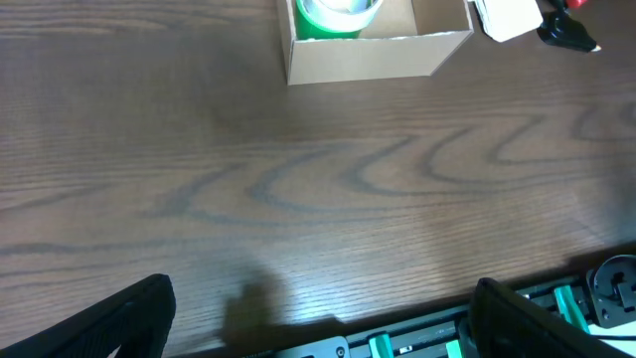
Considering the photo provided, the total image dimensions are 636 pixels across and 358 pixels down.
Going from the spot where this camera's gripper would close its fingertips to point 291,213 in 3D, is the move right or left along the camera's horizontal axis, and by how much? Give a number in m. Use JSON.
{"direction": "left", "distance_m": 0.033}

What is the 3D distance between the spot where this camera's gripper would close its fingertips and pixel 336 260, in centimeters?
28.3

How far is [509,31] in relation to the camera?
44.0 cm

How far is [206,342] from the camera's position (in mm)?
337

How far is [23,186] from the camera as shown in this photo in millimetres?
337

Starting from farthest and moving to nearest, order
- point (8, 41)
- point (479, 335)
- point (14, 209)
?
1. point (8, 41)
2. point (14, 209)
3. point (479, 335)

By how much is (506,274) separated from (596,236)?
0.146 meters

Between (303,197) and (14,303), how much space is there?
30.9 centimetres

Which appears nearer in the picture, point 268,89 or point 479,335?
point 479,335

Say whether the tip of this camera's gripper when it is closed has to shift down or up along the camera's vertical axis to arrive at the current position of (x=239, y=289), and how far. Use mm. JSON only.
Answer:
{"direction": "down", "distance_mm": 87}

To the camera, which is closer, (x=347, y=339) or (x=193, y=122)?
(x=347, y=339)

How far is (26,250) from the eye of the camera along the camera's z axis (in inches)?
12.92

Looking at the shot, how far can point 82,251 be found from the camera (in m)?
0.336

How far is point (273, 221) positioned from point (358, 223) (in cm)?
9.9

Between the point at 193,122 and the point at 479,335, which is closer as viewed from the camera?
the point at 479,335

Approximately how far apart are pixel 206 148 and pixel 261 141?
0.209 ft

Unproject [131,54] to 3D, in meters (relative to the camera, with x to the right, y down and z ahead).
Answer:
(-0.223, -0.147, 0.376)

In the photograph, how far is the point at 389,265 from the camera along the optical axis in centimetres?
37.8

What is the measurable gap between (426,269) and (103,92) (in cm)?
42.8

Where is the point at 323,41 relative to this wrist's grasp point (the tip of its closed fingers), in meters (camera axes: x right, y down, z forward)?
(0.003, -0.164, 0.209)

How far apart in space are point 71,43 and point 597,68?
70.3 centimetres

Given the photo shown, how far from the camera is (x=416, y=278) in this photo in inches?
14.97

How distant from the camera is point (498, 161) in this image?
1.382 ft

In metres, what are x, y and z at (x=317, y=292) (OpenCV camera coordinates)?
(-0.004, 0.127, 0.362)

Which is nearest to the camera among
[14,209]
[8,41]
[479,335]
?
[479,335]

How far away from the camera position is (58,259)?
33.1cm

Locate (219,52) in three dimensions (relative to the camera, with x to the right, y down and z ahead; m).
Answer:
(-0.124, -0.155, 0.392)
